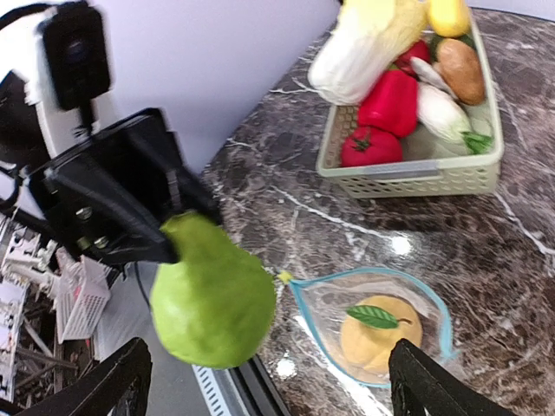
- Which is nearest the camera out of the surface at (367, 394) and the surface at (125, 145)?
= surface at (125, 145)
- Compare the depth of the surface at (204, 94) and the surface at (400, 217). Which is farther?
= surface at (204, 94)
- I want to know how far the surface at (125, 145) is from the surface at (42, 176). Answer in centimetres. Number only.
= 5.7
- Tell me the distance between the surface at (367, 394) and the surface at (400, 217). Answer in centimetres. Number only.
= 20.9
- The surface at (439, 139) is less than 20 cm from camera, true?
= No.
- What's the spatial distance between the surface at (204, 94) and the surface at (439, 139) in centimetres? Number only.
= 54.4
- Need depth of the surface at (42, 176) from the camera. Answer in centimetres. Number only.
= 14.2
